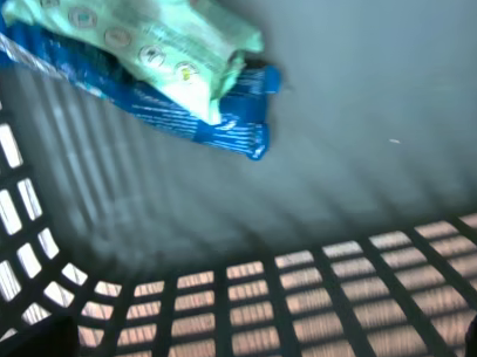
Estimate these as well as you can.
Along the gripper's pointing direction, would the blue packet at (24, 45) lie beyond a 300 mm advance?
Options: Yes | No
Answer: No
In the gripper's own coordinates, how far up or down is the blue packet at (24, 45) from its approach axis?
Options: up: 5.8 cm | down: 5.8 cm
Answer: up: 5.8 cm
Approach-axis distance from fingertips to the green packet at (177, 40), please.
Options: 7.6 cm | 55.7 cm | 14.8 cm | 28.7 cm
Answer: 14.8 cm
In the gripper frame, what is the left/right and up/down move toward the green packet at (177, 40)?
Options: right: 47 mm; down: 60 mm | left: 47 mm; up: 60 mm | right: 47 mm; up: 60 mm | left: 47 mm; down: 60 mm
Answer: left: 47 mm; up: 60 mm
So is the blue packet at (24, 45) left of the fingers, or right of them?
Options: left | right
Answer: left
